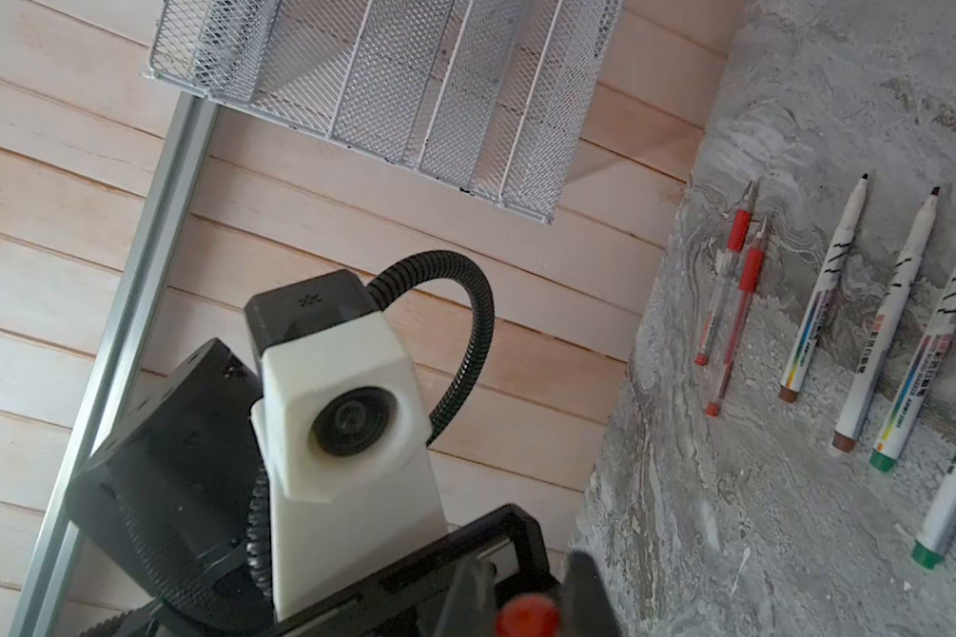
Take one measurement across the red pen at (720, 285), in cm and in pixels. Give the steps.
Actual size ≈ 13.7 cm
Opposite edges: (697, 364), (752, 180)
Size in pixels = √((752 - 697)² + (364 - 180)²) = 192 px
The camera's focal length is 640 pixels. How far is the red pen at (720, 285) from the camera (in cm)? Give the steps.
Distance = focal length · actual size / size in pixels = 640 · 13.7 / 192 = 45.7 cm
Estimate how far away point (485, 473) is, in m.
0.652
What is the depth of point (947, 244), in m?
0.309
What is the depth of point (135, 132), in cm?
55.7
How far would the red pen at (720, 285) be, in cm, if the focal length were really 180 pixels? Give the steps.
Distance = focal length · actual size / size in pixels = 180 · 13.7 / 192 = 12.8 cm
